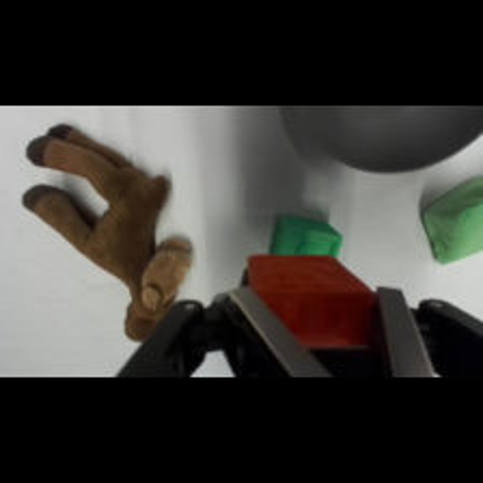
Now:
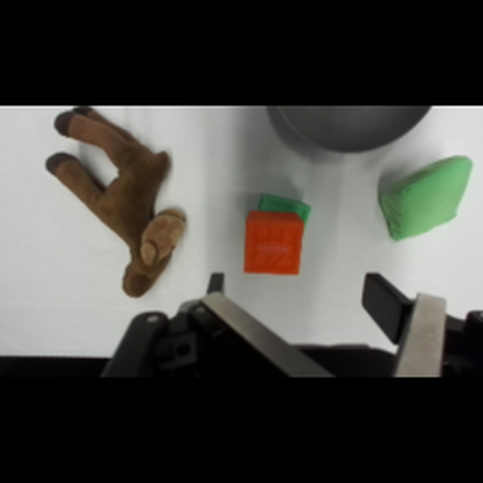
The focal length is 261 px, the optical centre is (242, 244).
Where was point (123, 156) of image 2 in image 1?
[113, 187]
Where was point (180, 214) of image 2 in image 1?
[184, 245]
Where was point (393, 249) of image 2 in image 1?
[438, 272]
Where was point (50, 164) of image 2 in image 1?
[27, 201]
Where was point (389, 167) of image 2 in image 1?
[433, 177]
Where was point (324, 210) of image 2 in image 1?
[354, 231]
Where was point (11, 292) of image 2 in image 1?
[7, 332]
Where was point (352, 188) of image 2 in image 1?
[388, 205]
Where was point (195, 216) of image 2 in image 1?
[200, 244]
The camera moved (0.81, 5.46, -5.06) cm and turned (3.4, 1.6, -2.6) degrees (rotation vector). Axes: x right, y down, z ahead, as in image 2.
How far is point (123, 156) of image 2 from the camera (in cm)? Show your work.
Match in image 1: (113, 187)
Lens distortion: small
Without the rotation = (113, 187) rotated by (-3.4, -1.6, 2.6) degrees = (108, 196)
Shift in y = 196 - 156 = 40 px
Pixels from centre = 196 - 244 = -48 px
Depth = (focal length * move down - pixels from centre * move ahead) / shift = (261 * 5.46 - (-48) * (-5.06)) / 40 = (1425.06 - 242.88) / 40 = 1182.18 / 40 = 29.6 cm
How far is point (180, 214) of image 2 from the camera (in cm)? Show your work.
Match in image 1: (184, 245)
Lens distortion: small
Without the rotation = (184, 245) rotated by (-3.4, -1.6, 2.6) degrees = (176, 258)
Shift in y = 258 - 214 = 44 px
Pixels from centre = 258 - 244 = 14 px
Depth = (focal length * move down - pixels from centre * move ahead) / shift = (261 * 5.46 - 14 * (-5.06)) / 44 = (1425.06 - (-70.84)) / 44 = 1495.9 / 44 = 34.0 cm
